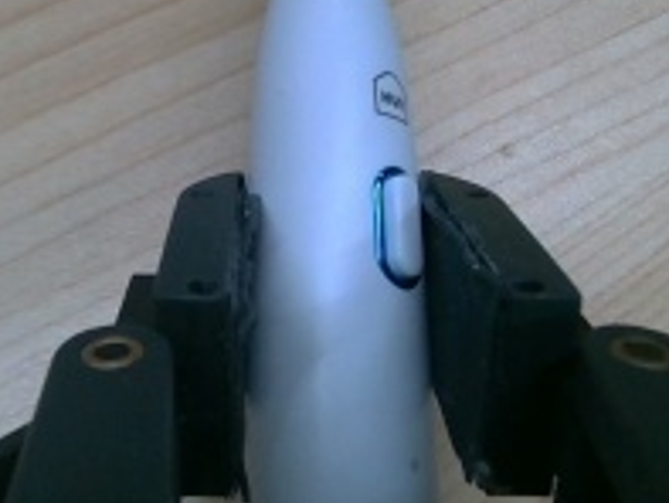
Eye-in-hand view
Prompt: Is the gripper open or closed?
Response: The gripper is partly open, with one jaw on each side of the white object.

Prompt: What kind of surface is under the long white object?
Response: A light wood-grain surface

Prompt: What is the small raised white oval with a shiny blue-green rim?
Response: A button

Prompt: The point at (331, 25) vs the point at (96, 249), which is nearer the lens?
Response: the point at (331, 25)

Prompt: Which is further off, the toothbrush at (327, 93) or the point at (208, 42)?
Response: the point at (208, 42)

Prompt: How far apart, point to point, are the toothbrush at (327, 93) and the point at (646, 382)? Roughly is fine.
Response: 5 centimetres

